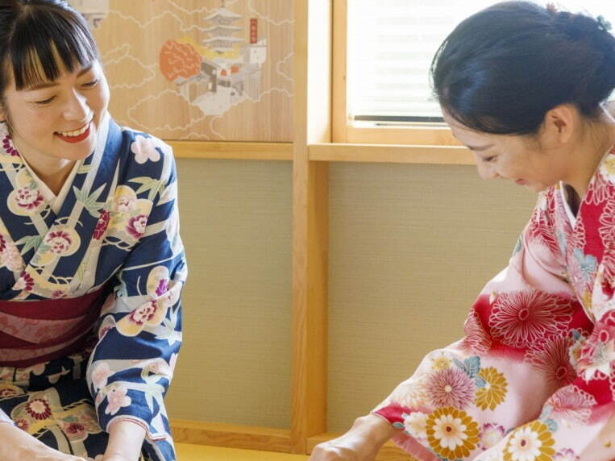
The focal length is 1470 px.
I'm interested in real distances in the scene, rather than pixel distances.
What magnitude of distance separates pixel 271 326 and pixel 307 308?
0.19 metres

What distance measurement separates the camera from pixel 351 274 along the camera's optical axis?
3.87 m

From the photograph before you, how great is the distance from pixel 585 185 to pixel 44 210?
3.76ft

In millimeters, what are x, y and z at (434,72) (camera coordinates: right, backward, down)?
(195, -2252, -241)

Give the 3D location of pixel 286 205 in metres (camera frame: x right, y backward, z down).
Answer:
(-0.06, -3.92, -0.07)

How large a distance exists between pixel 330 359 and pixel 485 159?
1.67 m

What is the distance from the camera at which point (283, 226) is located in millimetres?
3920

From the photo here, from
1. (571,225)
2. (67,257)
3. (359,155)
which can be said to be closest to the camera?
(571,225)

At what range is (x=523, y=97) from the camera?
7.22ft

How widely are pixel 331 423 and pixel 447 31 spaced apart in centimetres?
108

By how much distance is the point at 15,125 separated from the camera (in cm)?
287

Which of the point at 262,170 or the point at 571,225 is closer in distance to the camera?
the point at 571,225

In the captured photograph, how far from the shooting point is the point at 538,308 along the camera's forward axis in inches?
99.3

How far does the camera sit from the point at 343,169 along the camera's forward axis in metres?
3.87

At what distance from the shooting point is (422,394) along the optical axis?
98.5 inches

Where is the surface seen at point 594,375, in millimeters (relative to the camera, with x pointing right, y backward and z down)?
(431, -2203, 217)

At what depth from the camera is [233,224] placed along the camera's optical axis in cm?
399

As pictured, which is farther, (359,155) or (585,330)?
(359,155)

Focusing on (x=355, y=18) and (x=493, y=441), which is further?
(x=355, y=18)

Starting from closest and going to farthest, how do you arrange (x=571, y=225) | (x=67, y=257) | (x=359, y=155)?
(x=571, y=225) < (x=67, y=257) < (x=359, y=155)

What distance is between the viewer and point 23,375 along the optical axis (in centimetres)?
305

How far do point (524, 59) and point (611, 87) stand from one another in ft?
0.61

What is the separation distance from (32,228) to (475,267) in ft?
4.06
